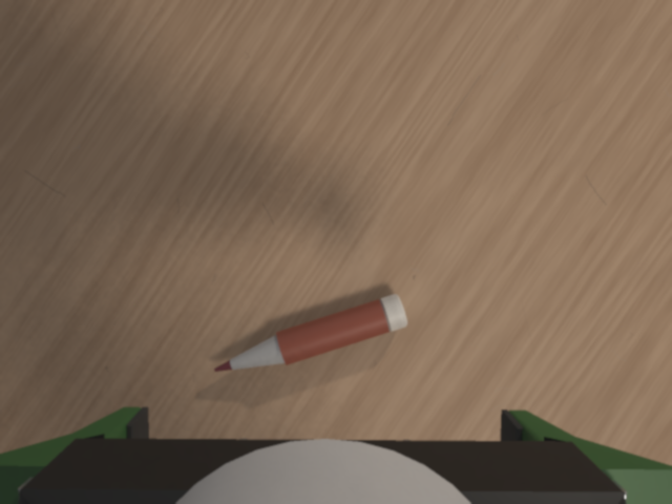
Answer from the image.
Operator: Which way, and how far, should the hand shift sideways to be centered on the marker?
Robot: Left by 0.1 centimetres.
Operator: Which way, and how far, should the hand shift sideways to be centered on the spot at pixel column 169, row 226?
Robot: Left by 7.5 centimetres.
Operator: Which way, and how far, should the hand shift sideways to be centered on the spot at pixel column 60, row 146?
Robot: Left by 12.6 centimetres.
Operator: Which way, and how far, should the hand shift sideways to be centered on the spot at pixel column 187, row 391?
Robot: Left by 6.7 centimetres.
